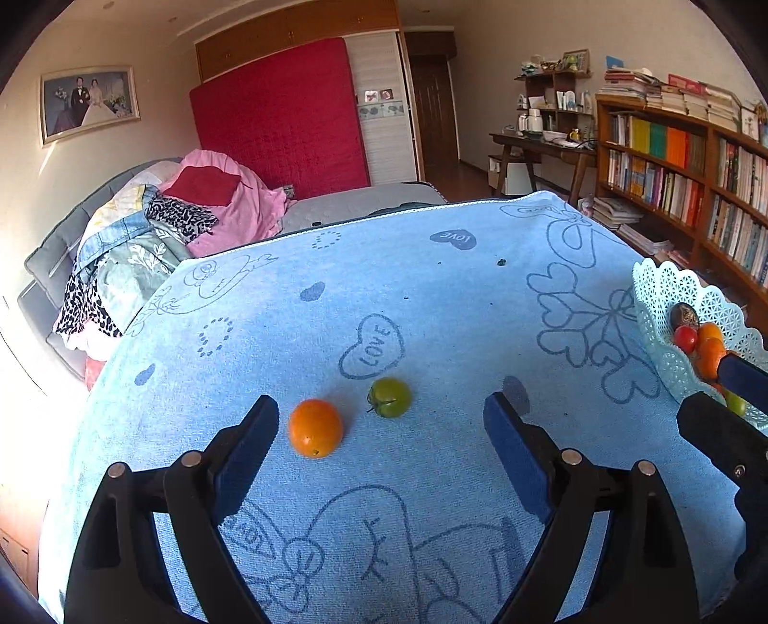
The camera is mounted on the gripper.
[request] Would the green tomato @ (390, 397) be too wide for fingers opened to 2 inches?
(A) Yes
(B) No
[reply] (B)
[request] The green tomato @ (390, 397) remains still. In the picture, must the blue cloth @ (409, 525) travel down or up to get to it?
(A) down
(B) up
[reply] (B)
